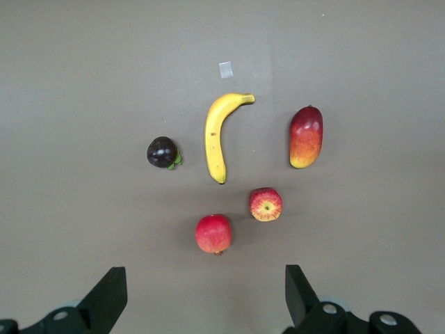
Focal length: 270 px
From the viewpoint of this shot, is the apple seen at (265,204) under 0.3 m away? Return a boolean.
false
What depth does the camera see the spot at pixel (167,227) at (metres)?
0.601 m
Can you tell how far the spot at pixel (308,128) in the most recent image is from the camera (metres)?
0.501 m
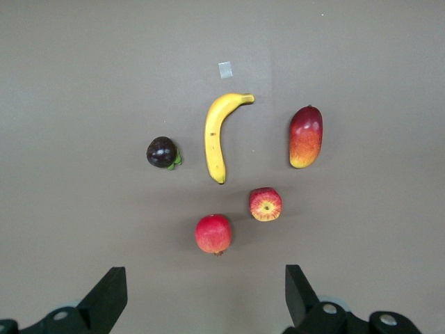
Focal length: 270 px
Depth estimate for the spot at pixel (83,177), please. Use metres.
0.585 m
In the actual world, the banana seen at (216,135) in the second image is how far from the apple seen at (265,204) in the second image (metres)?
0.164 m
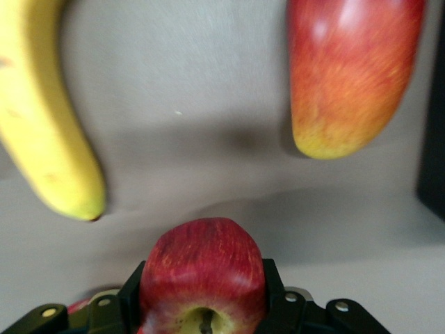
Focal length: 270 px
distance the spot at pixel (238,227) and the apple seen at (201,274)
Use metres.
0.045 m
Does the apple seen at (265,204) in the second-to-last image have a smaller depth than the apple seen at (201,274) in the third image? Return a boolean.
false
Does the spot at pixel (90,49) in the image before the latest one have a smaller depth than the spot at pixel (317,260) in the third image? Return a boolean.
false
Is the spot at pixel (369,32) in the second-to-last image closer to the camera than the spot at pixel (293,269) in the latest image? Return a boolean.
false
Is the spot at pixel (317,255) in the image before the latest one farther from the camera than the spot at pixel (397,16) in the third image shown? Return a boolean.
true
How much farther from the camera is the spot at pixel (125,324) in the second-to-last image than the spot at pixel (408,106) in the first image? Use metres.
0.104 m
